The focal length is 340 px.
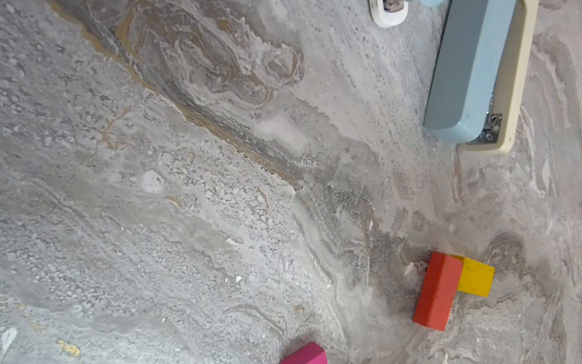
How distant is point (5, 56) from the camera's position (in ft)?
0.44

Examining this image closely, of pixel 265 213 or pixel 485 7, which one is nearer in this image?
pixel 265 213

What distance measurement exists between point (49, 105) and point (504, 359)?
0.48m

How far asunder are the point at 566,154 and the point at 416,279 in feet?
0.96

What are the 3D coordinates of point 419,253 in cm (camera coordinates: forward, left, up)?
(28.4, -10.6, -5.7)

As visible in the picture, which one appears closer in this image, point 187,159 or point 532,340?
point 187,159

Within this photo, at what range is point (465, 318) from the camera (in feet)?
1.09

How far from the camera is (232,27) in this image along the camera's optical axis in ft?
0.61

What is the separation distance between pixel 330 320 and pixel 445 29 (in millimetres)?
220

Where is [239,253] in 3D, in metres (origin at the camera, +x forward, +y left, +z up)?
(0.191, 0.030, -0.039)

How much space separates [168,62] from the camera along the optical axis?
0.549ft

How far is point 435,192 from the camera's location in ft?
0.95

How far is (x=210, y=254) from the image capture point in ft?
0.59

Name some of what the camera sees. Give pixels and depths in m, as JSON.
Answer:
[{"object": "yellow block", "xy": [477, 277], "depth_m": 0.308}]

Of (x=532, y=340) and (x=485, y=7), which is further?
(x=532, y=340)

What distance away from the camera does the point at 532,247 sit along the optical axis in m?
0.40

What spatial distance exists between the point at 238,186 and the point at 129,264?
6.7 centimetres

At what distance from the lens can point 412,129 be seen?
0.883 feet
